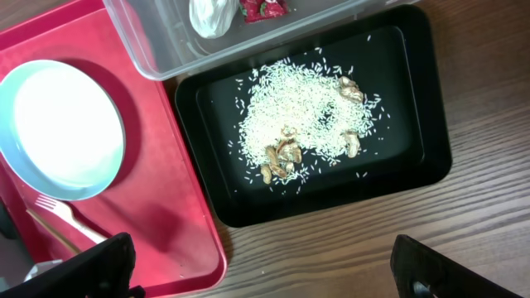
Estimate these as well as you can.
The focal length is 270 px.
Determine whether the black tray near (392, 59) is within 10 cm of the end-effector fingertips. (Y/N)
N
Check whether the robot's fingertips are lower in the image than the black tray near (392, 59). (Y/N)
Y
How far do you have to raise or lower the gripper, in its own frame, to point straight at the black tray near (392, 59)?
up by 3.8 cm
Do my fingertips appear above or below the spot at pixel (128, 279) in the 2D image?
above
